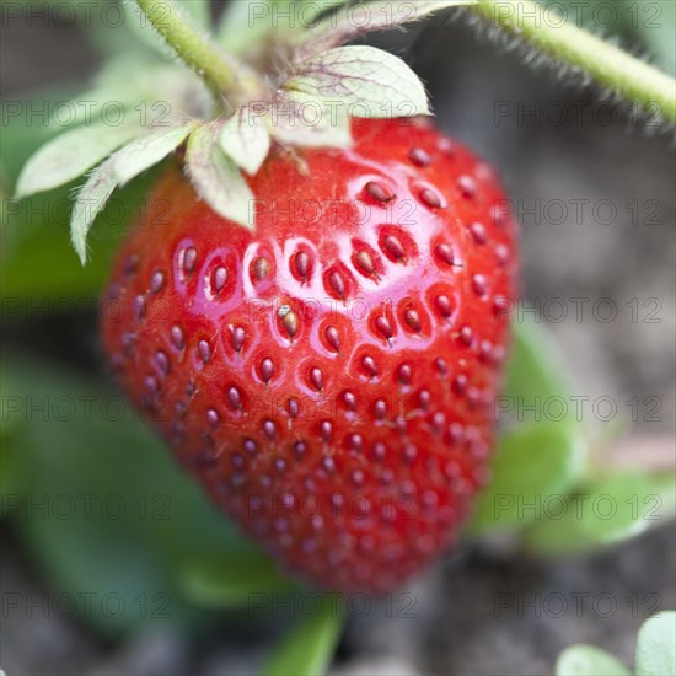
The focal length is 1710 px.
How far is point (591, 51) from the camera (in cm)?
13.1
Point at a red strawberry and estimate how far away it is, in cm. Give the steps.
Pixel: (328, 345)
Edge pixels: (321, 585), (358, 121)
Apparent size = √((358 − 321)² + (585 − 121)²) = 465 px
Actual size ≈ 3.6 cm
Depth = focal length × actual size / apparent size = 1710 × 3.6 / 465 = 13.2 cm
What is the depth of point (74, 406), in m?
0.172
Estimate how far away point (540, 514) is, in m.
0.154
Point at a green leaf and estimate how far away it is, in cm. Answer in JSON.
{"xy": [361, 81], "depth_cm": 12.4}
